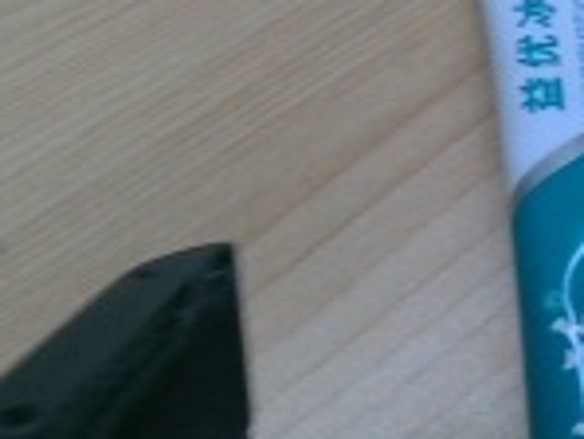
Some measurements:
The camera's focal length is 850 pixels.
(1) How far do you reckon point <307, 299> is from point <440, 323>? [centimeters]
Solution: About 2.7 cm
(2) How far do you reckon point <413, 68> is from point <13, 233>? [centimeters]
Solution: About 9.1 cm
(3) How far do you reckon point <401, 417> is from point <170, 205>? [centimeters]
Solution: About 6.7 cm
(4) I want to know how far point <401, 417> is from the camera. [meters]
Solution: About 0.156 m
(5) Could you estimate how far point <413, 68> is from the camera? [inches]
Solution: About 7.2 in
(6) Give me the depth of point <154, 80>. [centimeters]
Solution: About 20.0 cm
